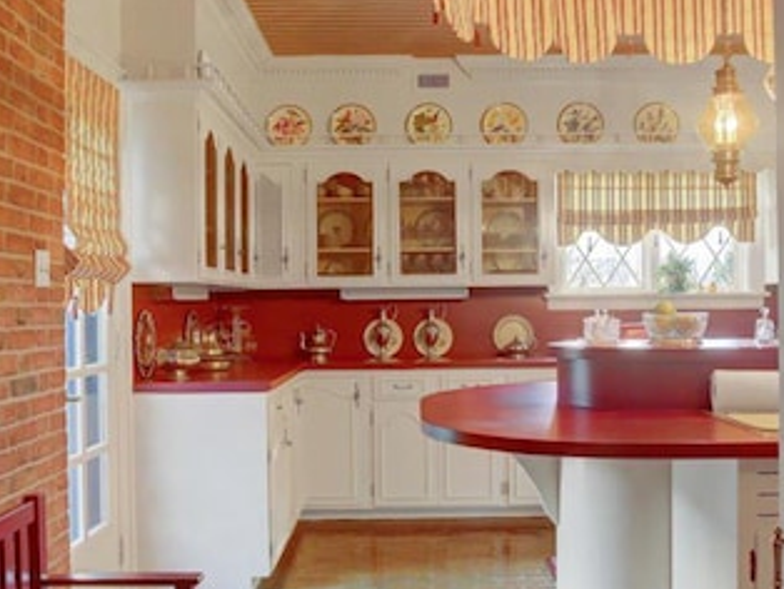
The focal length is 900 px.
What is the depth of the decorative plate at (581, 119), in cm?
573.4
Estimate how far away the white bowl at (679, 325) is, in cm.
307.6
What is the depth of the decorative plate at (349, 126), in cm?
571.5
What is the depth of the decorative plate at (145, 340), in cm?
434.4
